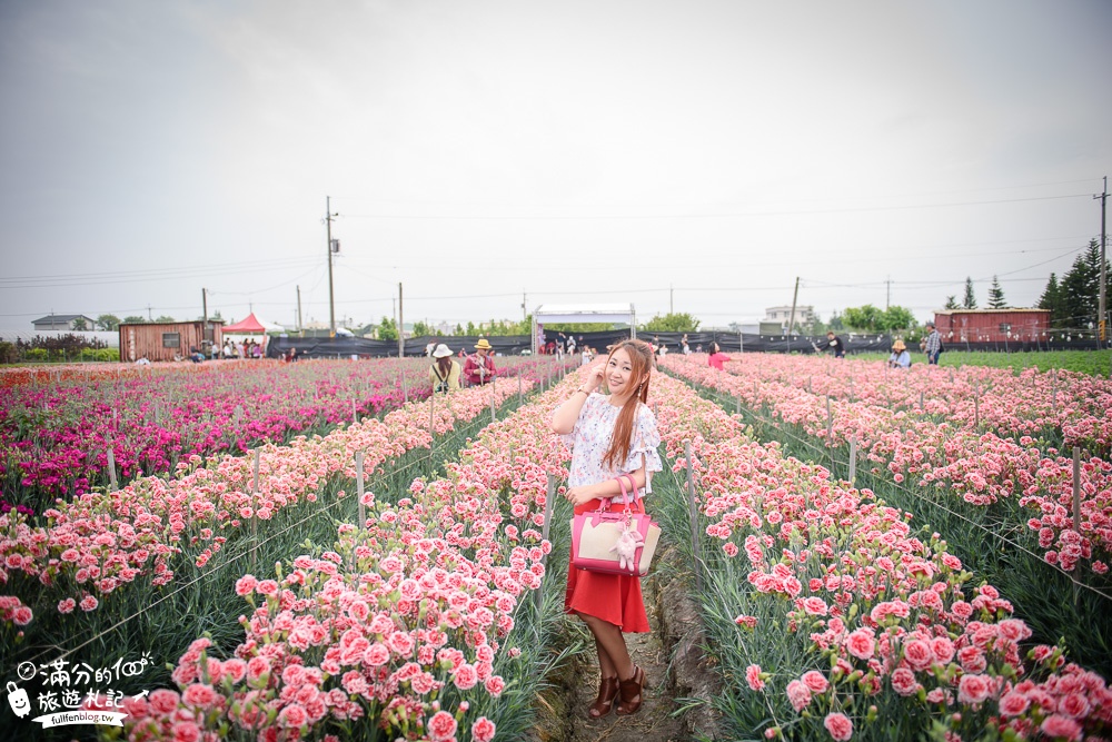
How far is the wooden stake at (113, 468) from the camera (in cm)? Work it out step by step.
Edges: (109, 446), (114, 491)
Physical size ~ 28.3 cm
Apparent size = sqrt((114 - 109)**2 + (491 - 446)**2) = 45 px
Focal length ~ 540 px
Depth = focal length * physical size / apparent size = 540 * 28.3 / 45 = 339.6 cm
